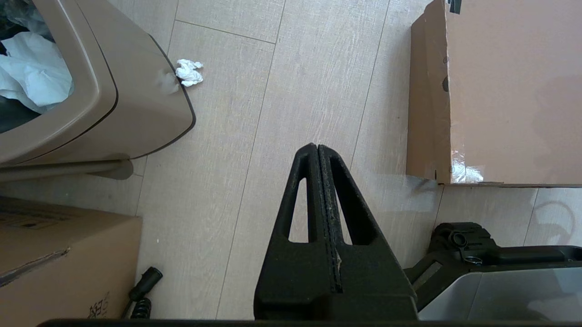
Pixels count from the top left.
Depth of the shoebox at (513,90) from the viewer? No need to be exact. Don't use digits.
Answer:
Forty-nine centimetres
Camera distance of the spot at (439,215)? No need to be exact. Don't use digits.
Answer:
Sixty-six centimetres
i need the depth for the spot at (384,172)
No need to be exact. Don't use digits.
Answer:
Sixty-six centimetres
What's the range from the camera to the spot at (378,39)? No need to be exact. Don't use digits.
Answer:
Sixty-five centimetres
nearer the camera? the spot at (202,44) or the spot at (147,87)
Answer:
The spot at (147,87)
